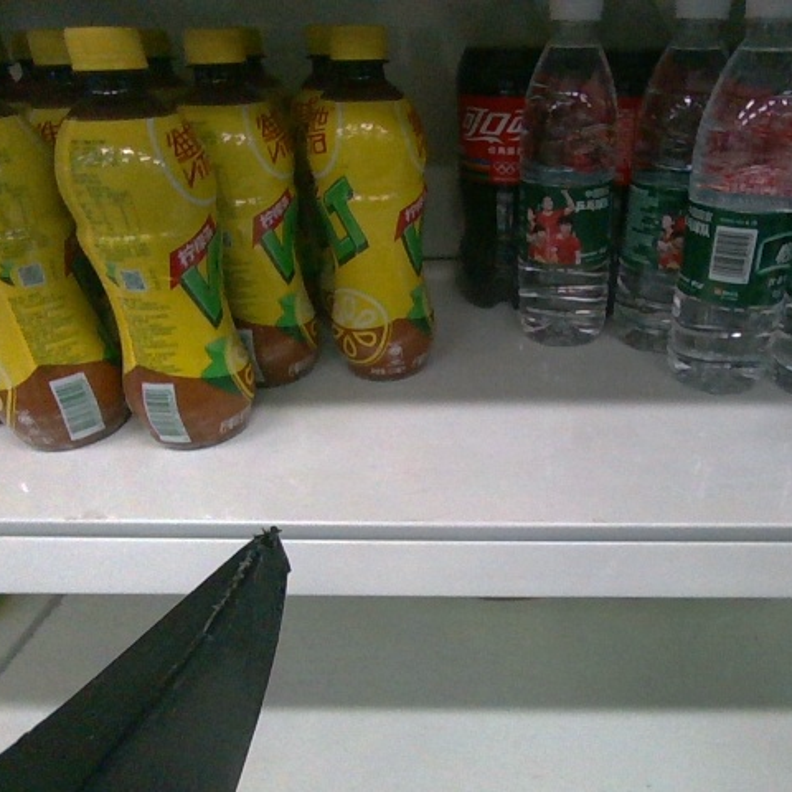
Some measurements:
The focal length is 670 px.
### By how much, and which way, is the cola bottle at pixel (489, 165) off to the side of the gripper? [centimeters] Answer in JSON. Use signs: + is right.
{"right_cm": -1.0}

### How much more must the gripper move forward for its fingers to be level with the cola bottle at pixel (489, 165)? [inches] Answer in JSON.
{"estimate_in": 16.5}

